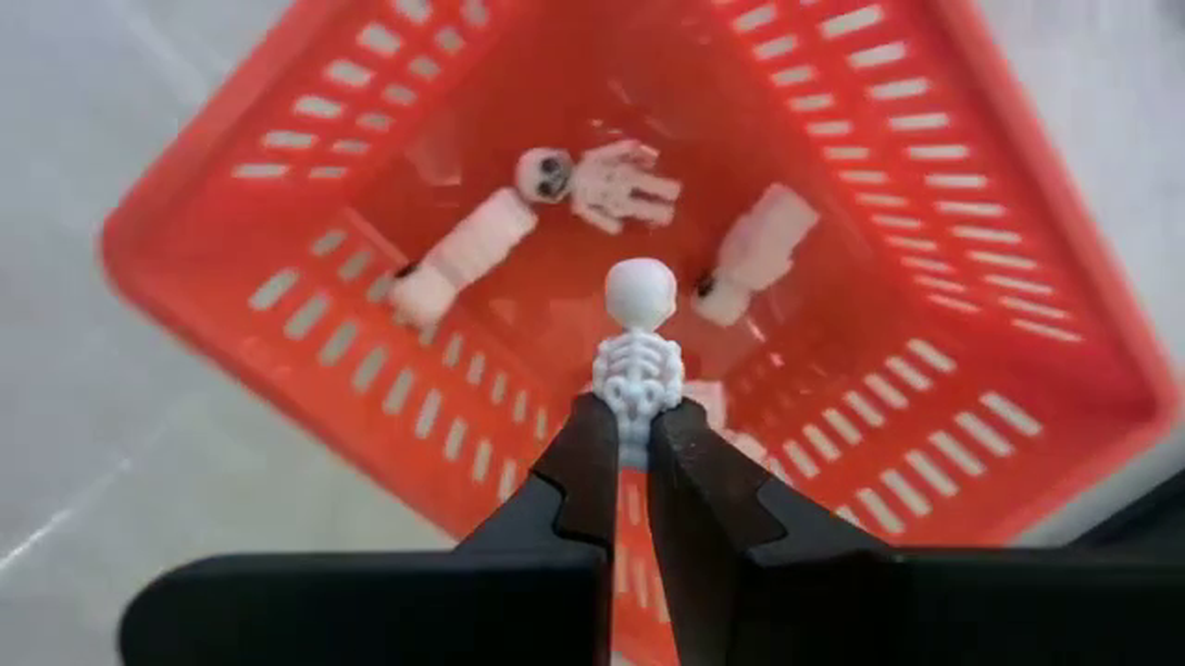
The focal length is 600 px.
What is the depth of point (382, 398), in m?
0.108
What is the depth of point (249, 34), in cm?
12.2
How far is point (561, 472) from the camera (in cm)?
7.6
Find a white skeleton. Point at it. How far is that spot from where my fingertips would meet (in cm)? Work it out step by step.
Where the fingertips would meet: at (647, 432), depth ≈ 10.9 cm
White skeleton: at (639, 359), depth ≈ 10.9 cm
Forward = object depth - fingertip depth = 10.9 - 10.9 = 0.0 cm
Right of the fingertips ≈ -0.1 cm
Down from the fingertips ≈ -1.3 cm
Distance = √(forward² + right² + down²) = √(0.0² + (-0.1)² + (-1.3)²) = 1.3 cm
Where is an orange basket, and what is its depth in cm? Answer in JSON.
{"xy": [939, 370], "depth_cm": 14.8}
